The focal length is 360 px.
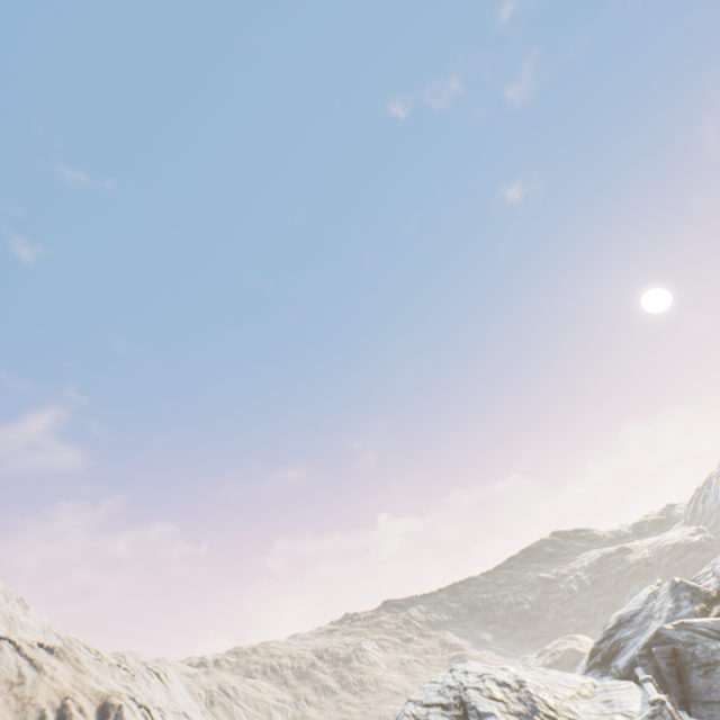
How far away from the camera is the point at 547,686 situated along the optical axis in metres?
25.1

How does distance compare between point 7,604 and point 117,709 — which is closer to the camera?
point 117,709

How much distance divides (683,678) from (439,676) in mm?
15884

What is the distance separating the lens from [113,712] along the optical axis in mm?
32438

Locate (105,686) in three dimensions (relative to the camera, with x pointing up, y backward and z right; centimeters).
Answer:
(-3390, -3734, -2643)

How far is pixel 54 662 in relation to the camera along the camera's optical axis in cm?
3897

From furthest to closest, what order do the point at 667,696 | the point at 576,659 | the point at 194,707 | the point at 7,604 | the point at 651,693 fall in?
the point at 576,659, the point at 194,707, the point at 7,604, the point at 667,696, the point at 651,693

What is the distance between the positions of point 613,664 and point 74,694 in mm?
48535

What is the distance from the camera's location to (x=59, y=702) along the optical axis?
32.8 meters

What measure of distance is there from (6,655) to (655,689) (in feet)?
186

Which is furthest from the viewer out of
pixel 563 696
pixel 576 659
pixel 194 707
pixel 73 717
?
pixel 576 659

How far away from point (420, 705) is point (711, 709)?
17.1m

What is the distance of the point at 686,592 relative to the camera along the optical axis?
29.6 metres

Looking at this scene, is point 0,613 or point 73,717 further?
point 0,613

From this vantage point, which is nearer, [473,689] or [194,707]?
[473,689]

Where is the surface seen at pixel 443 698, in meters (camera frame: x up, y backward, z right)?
(-22.87, -24.36, 5.67)

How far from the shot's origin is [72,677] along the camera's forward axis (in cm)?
3712

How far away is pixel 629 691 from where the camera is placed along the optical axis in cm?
2319

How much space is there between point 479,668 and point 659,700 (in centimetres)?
1528

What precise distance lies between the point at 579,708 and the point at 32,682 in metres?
48.1

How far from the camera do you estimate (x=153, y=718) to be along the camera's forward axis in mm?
34281

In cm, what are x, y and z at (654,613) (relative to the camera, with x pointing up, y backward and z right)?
(-2069, -2936, 2399)

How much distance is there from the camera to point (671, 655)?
23.7 metres
